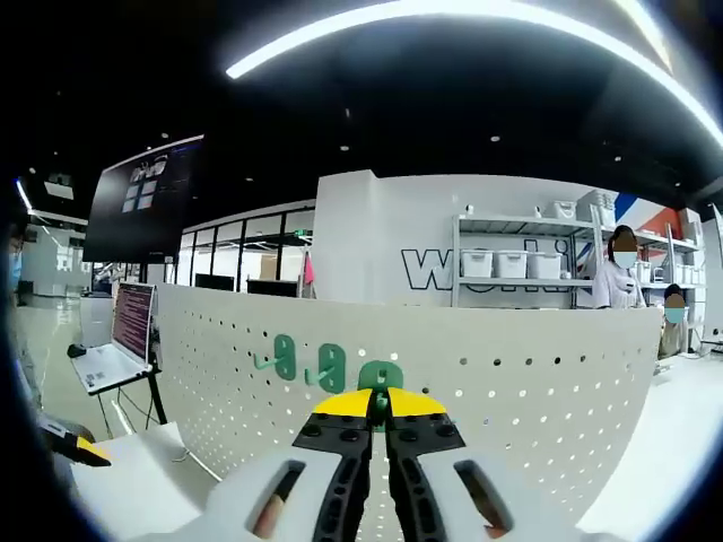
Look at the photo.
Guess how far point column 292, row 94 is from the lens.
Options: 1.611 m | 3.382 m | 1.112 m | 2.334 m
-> 1.611 m
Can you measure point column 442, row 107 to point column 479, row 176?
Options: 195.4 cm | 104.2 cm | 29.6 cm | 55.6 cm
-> 104.2 cm
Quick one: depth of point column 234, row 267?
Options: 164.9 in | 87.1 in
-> 164.9 in
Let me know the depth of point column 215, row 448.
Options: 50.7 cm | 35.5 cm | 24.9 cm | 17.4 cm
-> 24.9 cm
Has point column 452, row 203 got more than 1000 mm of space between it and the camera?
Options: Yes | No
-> Yes
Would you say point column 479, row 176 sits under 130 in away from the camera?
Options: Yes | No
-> Yes
